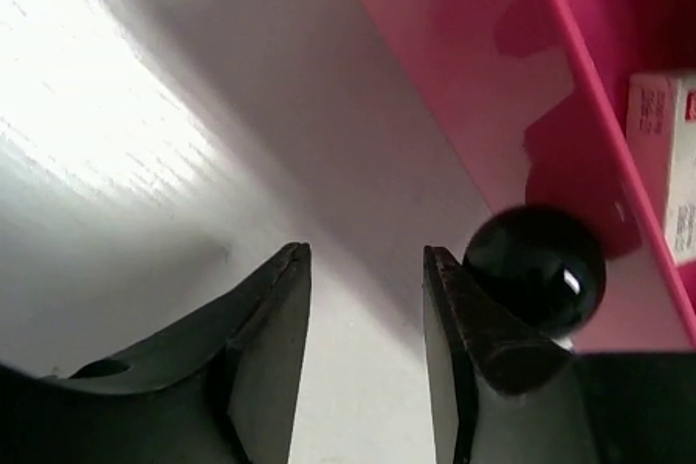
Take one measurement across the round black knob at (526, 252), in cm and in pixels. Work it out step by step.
True size ≈ 2.8 cm
Edge pixels: (487, 223), (597, 306)
Size in the image = √((597 − 487)² + (306 − 223)²) = 138 px
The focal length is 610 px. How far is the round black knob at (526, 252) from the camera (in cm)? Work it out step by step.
Distance = focal length × true size ÷ size in the image = 610 × 2.8 ÷ 138 = 12.4 cm
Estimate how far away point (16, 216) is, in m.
0.145
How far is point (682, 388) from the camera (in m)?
0.033
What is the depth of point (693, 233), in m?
0.177
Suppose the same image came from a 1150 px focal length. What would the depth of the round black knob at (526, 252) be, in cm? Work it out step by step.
Distance = focal length × true size ÷ size in the image = 1150 × 2.8 ÷ 138 = 23.3 cm
